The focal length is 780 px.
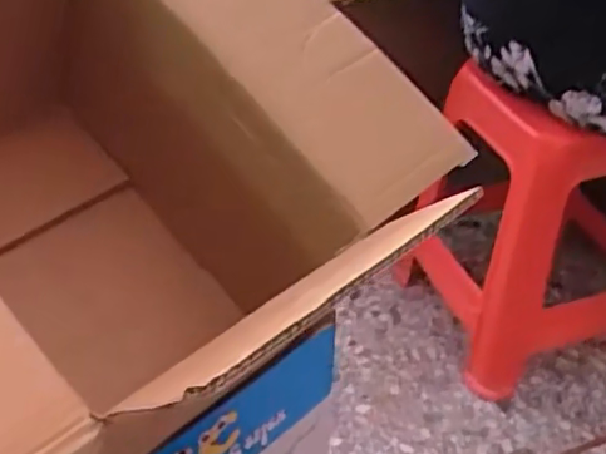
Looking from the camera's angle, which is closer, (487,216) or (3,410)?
(3,410)

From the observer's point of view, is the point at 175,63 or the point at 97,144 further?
the point at 97,144

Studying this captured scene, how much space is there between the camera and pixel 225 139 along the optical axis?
0.727 metres

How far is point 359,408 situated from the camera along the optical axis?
131.4 cm

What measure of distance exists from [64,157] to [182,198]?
135mm

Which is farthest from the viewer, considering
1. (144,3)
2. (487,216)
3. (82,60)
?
(487,216)

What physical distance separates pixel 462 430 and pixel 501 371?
4.93 inches

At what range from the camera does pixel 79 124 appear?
0.816 m

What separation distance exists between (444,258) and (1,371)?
3.864ft

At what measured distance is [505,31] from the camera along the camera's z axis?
1.115 m

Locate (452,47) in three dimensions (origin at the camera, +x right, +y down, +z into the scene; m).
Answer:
(0.272, -0.328, 1.409)

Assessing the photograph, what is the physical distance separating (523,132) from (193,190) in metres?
0.520

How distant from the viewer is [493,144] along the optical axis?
119.1 cm

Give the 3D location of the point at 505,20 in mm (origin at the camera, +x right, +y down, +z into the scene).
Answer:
(289, -295, 1106)

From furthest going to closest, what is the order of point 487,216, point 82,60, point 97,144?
point 487,216, point 97,144, point 82,60

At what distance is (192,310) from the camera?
2.426ft

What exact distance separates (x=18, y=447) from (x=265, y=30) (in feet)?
1.626

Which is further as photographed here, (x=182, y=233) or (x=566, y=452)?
(x=566, y=452)

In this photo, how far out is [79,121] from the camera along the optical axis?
81.2 cm

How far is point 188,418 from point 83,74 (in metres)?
0.347

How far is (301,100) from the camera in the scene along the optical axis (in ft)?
2.564

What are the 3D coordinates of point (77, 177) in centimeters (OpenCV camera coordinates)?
(-24.9, -5.5, 86.3)

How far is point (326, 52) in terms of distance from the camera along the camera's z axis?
0.697 metres
